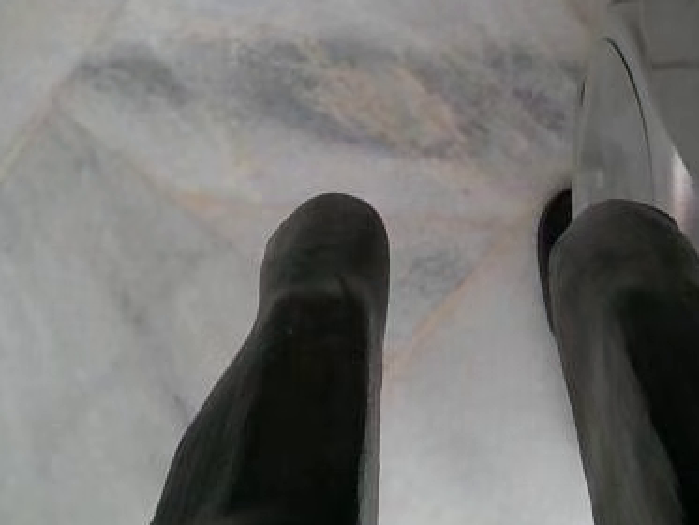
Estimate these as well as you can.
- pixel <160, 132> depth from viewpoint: 557 millimetres
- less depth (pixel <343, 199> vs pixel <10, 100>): Pixel <343, 199>
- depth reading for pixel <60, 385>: 590 millimetres
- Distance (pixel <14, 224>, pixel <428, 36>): 335 millimetres
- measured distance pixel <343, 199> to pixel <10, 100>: 541 millimetres
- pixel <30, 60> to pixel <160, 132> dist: 111 millimetres
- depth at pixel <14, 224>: 584 millimetres
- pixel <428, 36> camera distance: 515 millimetres
